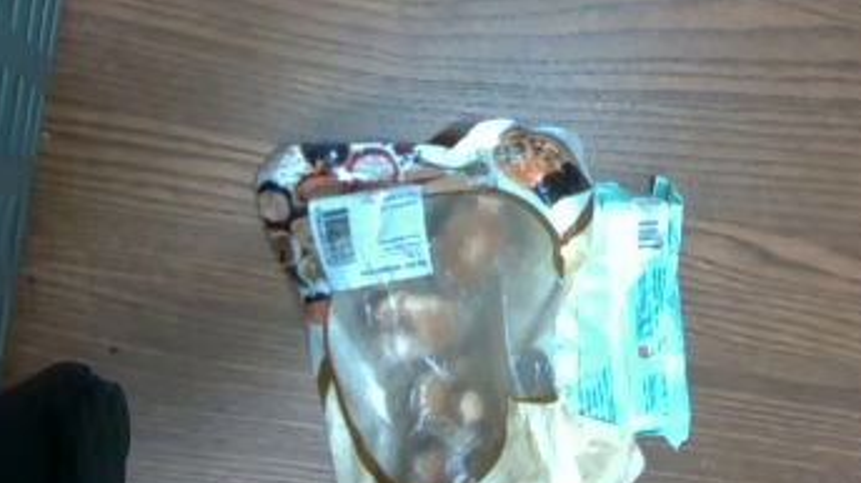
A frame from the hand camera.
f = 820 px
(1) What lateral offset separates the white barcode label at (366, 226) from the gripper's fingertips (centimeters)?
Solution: Left by 5.7 centimeters.
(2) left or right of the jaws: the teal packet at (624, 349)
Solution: Right.
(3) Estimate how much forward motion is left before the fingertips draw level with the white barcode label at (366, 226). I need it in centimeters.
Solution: Approx. 21.7 centimeters.
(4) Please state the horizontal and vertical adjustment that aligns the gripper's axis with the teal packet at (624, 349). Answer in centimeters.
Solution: Right by 5.6 centimeters and down by 18.3 centimeters.
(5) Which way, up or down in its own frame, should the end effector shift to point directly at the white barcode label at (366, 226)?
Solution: Down.
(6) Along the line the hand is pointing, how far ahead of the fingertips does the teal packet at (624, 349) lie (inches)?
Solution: Approx. 8.6 inches.
